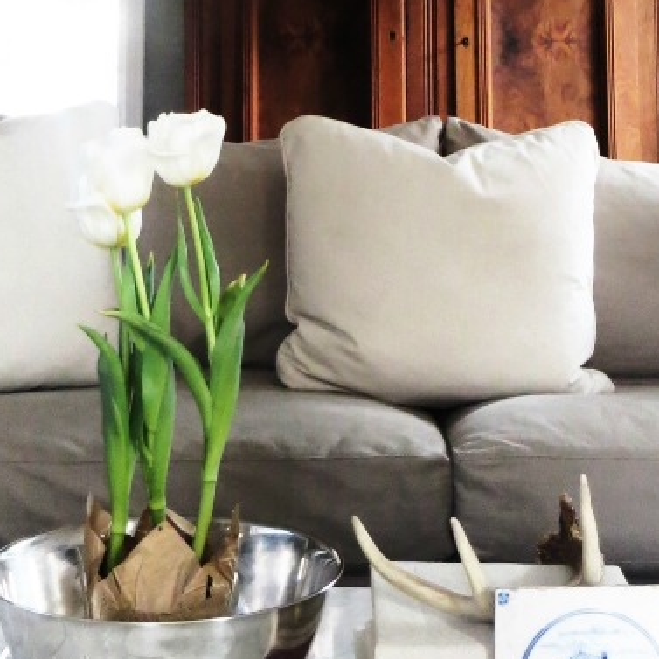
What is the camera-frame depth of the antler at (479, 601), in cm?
74.1
